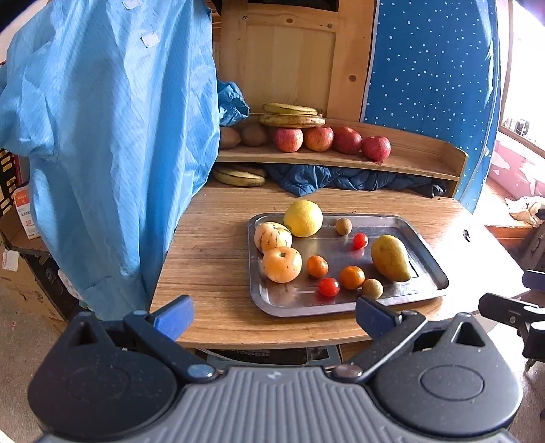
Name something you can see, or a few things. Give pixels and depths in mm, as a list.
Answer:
- wood-grain table (211, 259): 335 mm
- pale striped melon-like fruit (273, 237): 318 mm
- tapered yellow mango (390, 258): 306 mm
- round yellow citrus (303, 218): 357 mm
- orange persimmon-shaped fruit (282, 264): 287 mm
- curved wooden shelf (419, 160): 577 mm

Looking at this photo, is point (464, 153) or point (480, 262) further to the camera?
point (464, 153)

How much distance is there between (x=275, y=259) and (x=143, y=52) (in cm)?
31.3

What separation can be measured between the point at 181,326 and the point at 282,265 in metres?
0.182

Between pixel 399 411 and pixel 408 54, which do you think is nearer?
pixel 399 411

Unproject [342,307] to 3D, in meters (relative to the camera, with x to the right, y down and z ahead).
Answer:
(0.076, 0.081, 0.270)

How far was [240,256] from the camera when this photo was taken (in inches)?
13.64

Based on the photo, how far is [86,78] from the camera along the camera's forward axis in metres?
0.195

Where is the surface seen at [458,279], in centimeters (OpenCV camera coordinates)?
(30.1, 7.2, 32.9)

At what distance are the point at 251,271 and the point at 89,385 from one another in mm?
262

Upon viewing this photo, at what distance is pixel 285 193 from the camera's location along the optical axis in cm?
50.2

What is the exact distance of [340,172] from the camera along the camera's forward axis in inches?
20.47

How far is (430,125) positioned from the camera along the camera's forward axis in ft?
1.827

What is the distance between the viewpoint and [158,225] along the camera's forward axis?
0.348 m

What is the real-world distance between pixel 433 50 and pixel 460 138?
0.893 feet

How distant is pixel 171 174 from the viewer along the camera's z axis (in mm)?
337

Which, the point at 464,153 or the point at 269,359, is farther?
the point at 464,153

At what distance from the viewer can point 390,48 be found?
0.429m
